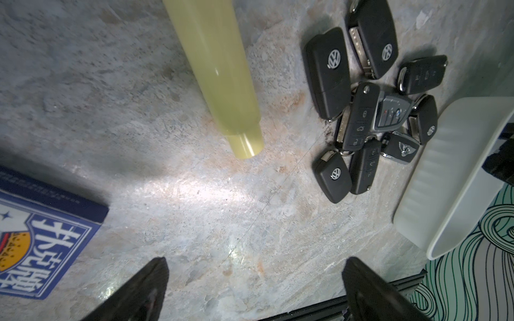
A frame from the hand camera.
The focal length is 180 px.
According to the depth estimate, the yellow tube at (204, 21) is 0.085 metres from the camera.
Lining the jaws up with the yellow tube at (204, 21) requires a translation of 0.023 metres to the left and 0.106 metres up.
